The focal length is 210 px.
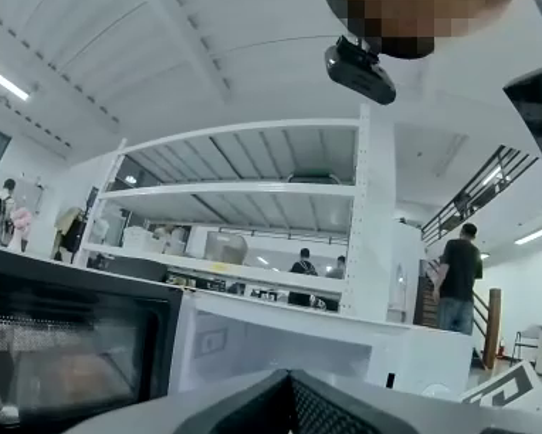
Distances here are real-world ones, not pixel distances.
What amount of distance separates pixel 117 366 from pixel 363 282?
3.946 ft

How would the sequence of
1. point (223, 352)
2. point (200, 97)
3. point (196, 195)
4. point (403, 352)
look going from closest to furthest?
point (403, 352), point (223, 352), point (196, 195), point (200, 97)

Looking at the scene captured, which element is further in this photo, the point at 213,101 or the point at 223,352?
the point at 213,101

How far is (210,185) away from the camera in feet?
3.795

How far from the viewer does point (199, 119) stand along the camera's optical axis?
2.636m

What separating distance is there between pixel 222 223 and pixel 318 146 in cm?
93.2

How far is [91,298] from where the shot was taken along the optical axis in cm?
19.0

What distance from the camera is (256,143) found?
141.1cm

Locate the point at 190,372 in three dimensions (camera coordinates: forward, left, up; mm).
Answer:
(286, 141, -251)

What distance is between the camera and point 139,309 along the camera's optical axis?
24.2cm

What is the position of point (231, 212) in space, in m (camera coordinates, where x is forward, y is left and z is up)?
(1.486, 0.267, 0.038)

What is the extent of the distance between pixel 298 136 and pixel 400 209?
21.532ft

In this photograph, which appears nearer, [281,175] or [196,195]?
[196,195]

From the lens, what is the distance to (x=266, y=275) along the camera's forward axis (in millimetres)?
862

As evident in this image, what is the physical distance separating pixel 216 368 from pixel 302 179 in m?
1.028

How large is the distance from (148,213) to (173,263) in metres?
1.026

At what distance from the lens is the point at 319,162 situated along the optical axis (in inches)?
56.94

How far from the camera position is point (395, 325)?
0.216 meters

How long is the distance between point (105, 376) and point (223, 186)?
3.280 ft

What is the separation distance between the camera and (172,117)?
8.749 feet

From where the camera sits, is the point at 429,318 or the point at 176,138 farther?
the point at 429,318

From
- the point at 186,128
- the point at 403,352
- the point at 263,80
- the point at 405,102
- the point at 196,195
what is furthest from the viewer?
the point at 186,128

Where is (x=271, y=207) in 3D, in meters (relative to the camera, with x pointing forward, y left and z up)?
(1.294, -0.004, 0.056)
